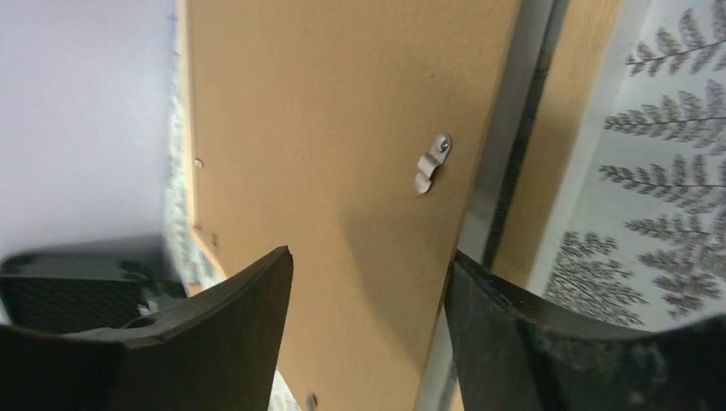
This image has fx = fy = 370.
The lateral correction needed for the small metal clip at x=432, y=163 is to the right.
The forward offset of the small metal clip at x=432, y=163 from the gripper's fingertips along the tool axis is 0.03 m.
